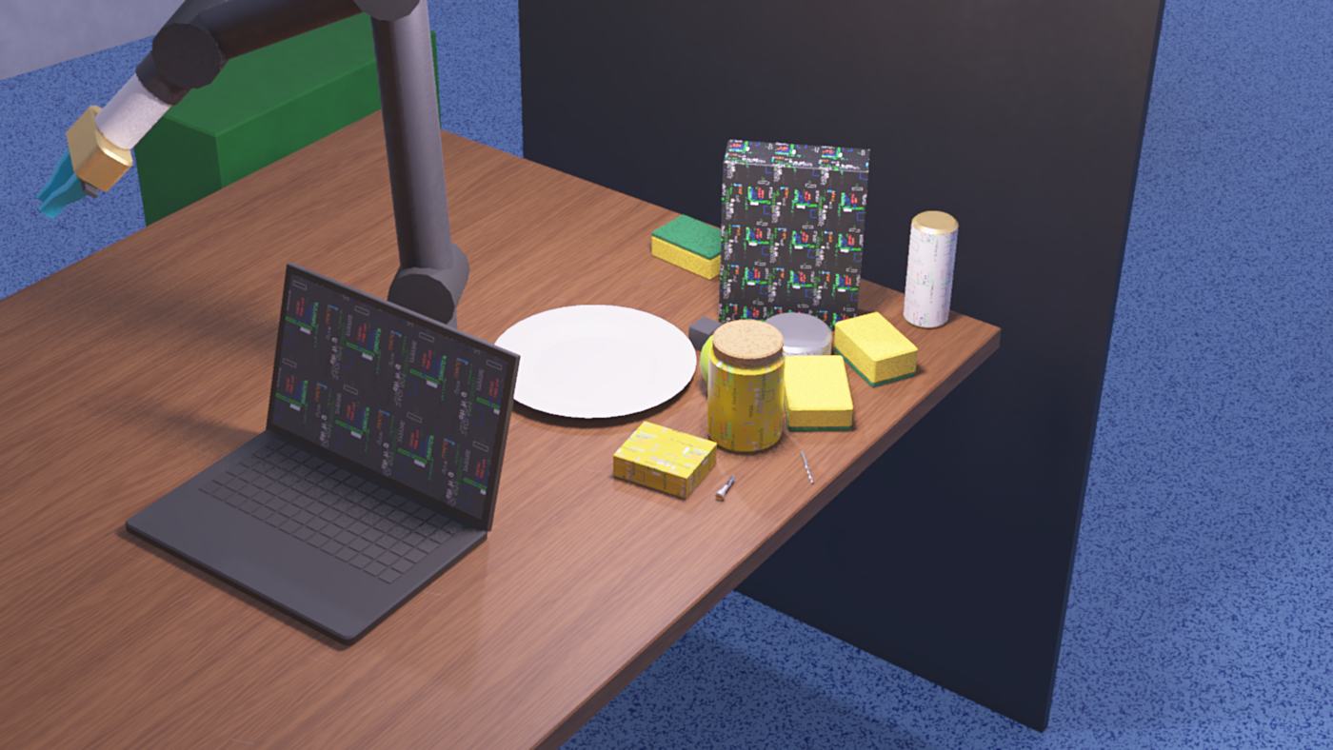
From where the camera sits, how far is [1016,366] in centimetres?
272.0

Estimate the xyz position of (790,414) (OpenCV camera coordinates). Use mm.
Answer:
(135, 43, 2102)

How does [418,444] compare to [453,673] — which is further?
[418,444]

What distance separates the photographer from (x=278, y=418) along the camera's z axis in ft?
6.807

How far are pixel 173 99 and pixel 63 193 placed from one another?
6.49 inches

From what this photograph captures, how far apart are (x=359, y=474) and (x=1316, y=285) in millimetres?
2775

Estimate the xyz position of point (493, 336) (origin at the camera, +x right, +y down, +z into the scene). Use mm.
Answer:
(-203, -45, 2273)

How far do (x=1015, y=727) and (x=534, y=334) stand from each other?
1196 millimetres

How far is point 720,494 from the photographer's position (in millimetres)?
2005

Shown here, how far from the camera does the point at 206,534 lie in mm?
1933

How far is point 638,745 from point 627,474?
105.3 cm

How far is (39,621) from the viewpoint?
1.837 metres

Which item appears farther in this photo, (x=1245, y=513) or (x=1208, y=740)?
(x=1245, y=513)

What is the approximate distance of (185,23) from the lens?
2.016 metres

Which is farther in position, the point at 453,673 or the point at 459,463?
the point at 459,463

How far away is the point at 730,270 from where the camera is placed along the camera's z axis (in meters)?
2.263

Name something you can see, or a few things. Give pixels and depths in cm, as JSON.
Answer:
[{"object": "cube", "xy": [702, 331], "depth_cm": 223.4}, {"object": "plate", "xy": [598, 361], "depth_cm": 222.3}]

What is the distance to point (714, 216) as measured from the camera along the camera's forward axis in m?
2.935
